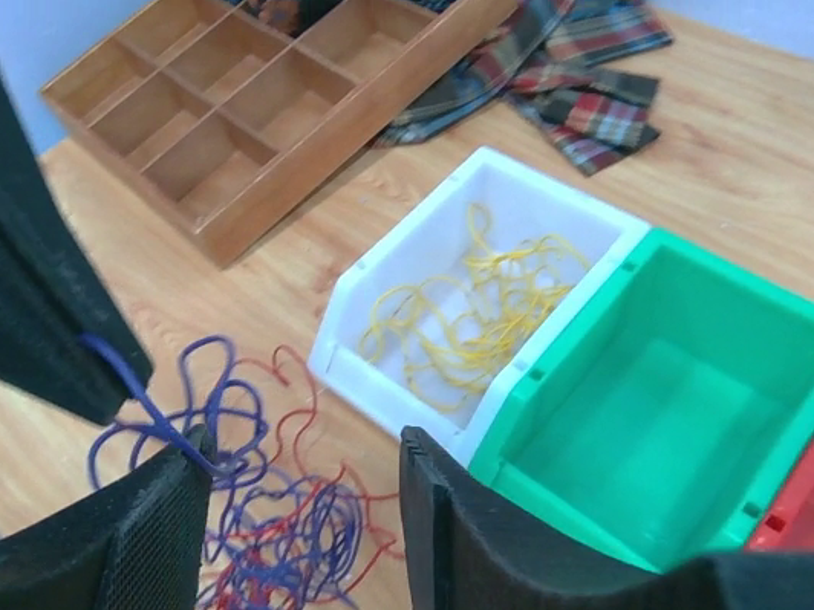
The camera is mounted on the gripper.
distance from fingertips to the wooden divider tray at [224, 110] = 440 mm.
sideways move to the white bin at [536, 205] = 133 mm to the right.
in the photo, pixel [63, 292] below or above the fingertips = Above.
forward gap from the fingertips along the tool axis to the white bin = 261 mm.
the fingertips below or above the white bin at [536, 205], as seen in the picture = Below.
